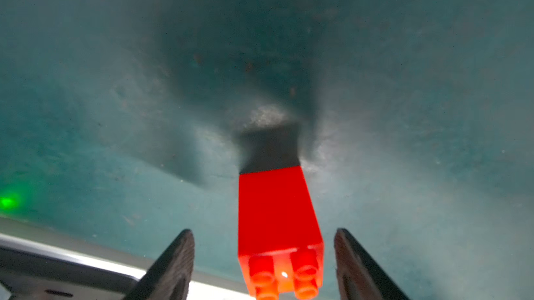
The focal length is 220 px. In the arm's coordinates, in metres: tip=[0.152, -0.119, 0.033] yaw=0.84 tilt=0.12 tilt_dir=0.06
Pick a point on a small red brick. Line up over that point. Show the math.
Small red brick: at (278, 230)
Where the gripper would land: (263, 246)
Gap right in the picture ≈ 0.006 m
Gap up in the picture ≈ 0.015 m
Picture right, in the arm's axes = (cos(yaw), sin(yaw)) = (cos(0.84), sin(0.84)) = (0.667, 0.745)
Picture up, in the arm's axes = (-sin(yaw), cos(yaw)) = (-0.745, 0.667)
Move = gap right × picture right + gap up × picture up = 0.006 × (0.667, 0.745) + 0.015 × (-0.745, 0.667) = (-0.007, 0.014) m
Target = tip + move = (0.152, -0.119) + (-0.007, 0.014) = (0.145, -0.105) m
Distance to move = √((-0.007)² + 0.014²) = 0.016 m
Already lined up (within 0.02 m)? 0.016 < 0.02, so yes
